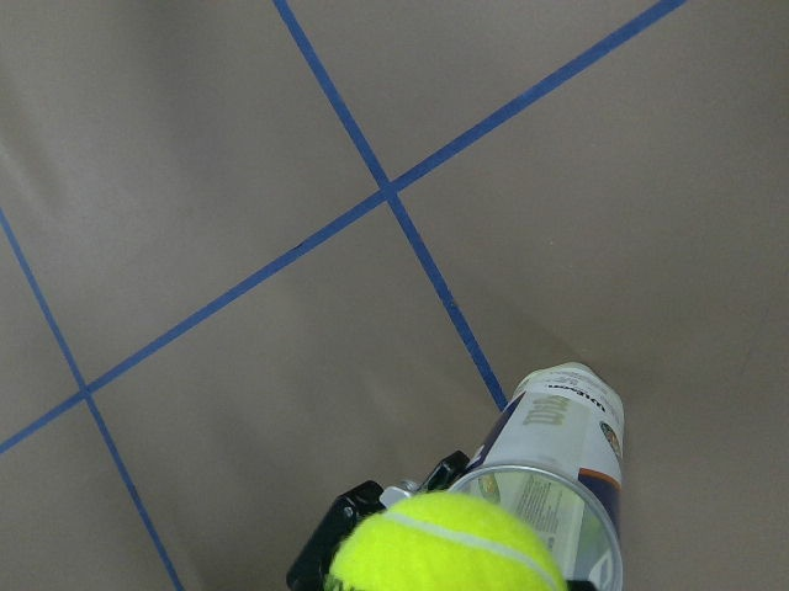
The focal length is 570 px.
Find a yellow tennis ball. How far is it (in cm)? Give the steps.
Location: (439, 541)
Opposite edges: (345, 541), (540, 541)
Span in the image = 540 - 345 = 195 px
Physical span ≈ 5.0 cm
Depth = focal length * physical span / span in the image = 570 * 5.0 / 195 = 14.6 cm
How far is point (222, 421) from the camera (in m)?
0.54
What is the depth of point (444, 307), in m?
0.45
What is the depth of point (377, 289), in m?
0.46
